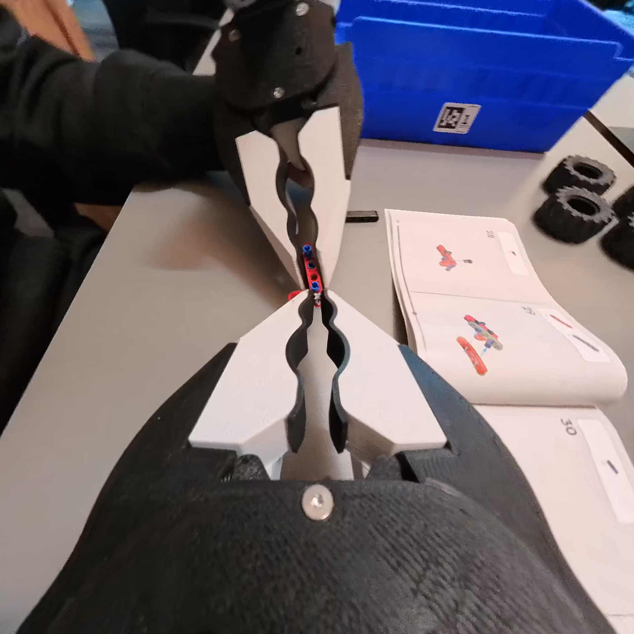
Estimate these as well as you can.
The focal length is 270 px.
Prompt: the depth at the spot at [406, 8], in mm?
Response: 357 millimeters

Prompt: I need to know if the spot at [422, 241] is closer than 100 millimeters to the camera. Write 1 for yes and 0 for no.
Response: 0

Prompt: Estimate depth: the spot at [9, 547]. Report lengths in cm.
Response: 12.9 centimeters

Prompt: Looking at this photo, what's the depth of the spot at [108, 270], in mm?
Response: 212 millimeters

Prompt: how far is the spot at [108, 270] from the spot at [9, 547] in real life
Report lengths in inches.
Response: 6.7 inches

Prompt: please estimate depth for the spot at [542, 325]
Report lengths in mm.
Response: 188 millimeters

